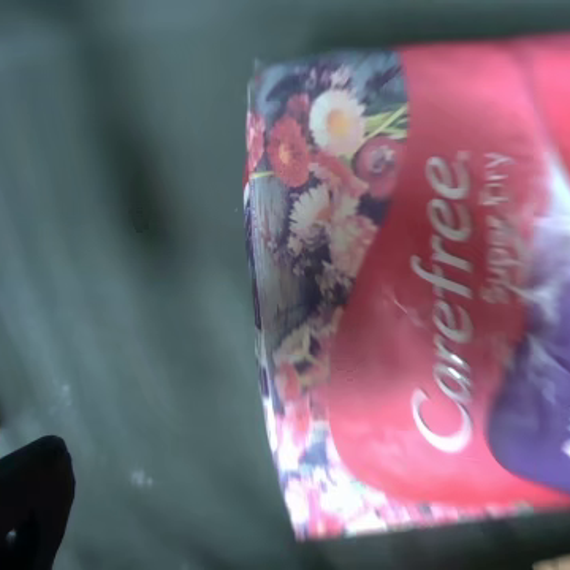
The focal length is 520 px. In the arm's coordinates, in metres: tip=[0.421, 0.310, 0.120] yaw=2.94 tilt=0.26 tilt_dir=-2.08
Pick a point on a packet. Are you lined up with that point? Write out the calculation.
Packet: pixel (477, 192)
Spot straight below the gripper: (318, 394)
Error right in the picture ≈ 0.036 m
Error up in the picture ≈ 0.050 m
Picture right, in the arm's axes = (cos(yaw), sin(yaw)) = (cos(2.94), sin(2.94)) = (-0.980, 0.200)
Picture up, in the arm's axes = (-sin(yaw), cos(yaw)) = (-0.200, -0.980)
Move = error right · picture right + error up · picture up = 0.036 · (-0.980, 0.200) + 0.050 · (-0.200, -0.980) = (-0.045, -0.042) m
New position = tip + move = (0.421, 0.310) + (-0.045, -0.042) = (0.376, 0.268) m
Length of the move = √((-0.045)² + (-0.042)²) = 0.062 m
Lined up (within 0.02 m)? 0.062 ≥ 0.02, so no
